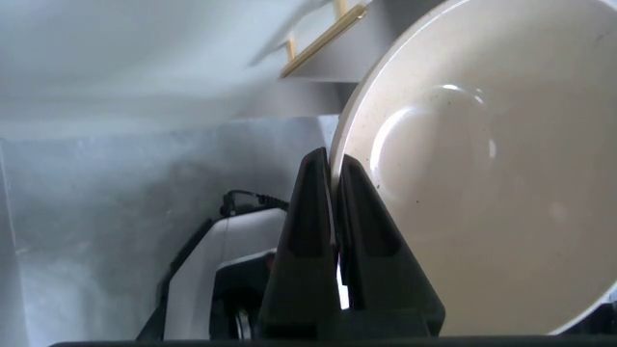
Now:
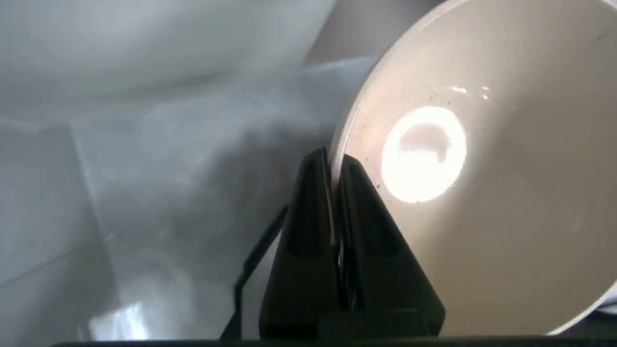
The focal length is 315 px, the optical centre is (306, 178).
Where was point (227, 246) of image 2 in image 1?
[142, 258]
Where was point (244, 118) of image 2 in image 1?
[168, 150]
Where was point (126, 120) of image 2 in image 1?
[57, 142]
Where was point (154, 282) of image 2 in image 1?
[64, 294]
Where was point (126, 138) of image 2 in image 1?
[55, 157]
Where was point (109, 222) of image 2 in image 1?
[23, 234]
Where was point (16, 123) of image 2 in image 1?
out of view
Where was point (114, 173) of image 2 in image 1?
[36, 189]
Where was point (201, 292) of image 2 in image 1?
[111, 302]
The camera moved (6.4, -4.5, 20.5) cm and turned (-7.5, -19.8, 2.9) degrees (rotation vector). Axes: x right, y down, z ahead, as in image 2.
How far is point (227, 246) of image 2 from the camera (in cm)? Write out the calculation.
In image 1: (142, 258)
Lens distortion: small
Without the rotation = (142, 258) rotated by (7.5, 19.8, -2.9) degrees = (268, 214)
Shift in x = 268 - 227 = 41 px
Pixels from centre = 268 - 306 = -38 px
Depth = (focal length * move right - pixels from centre * move ahead) / shift = (315 * 6.4 - (-38) * 20.5) / 41 = (2016 - (-779)) / 41 = 2795 / 41 = 68.2 cm
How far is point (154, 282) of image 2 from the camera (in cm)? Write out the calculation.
In image 1: (64, 294)
Lens distortion: small
Without the rotation = (64, 294) rotated by (7.5, 19.8, -2.9) degrees = (214, 241)
Shift in x = 214 - 154 = 60 px
Pixels from centre = 214 - 306 = -92 px
Depth = (focal length * move right - pixels from centre * move ahead) / shift = (315 * 6.4 - (-92) * 20.5) / 60 = (2016 - (-1886)) / 60 = 3902 / 60 = 65.0 cm
